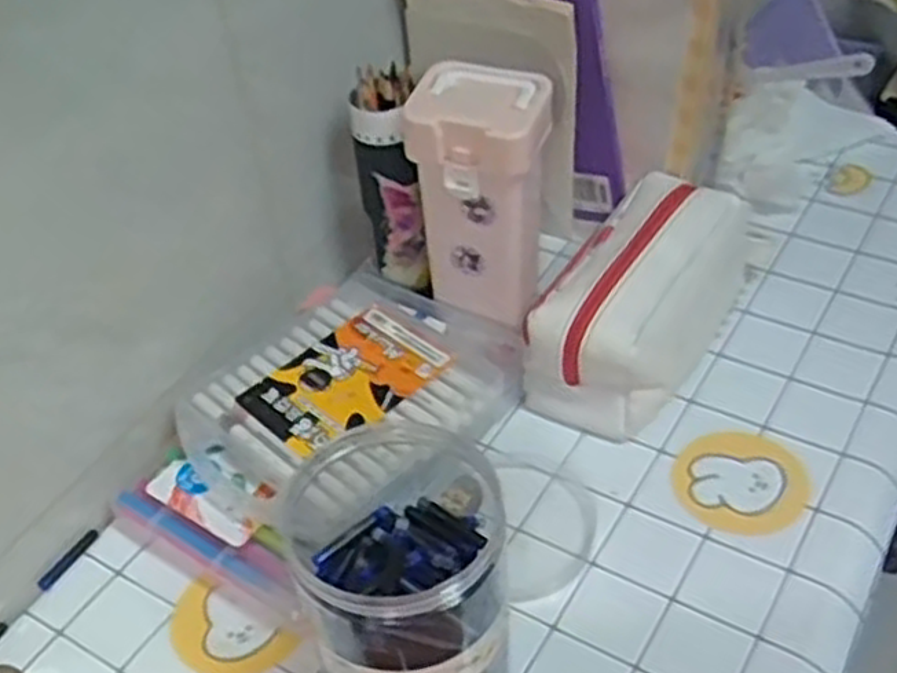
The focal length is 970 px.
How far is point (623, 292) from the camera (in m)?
0.602
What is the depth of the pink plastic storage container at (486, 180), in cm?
63.9
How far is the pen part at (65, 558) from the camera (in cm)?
59.1
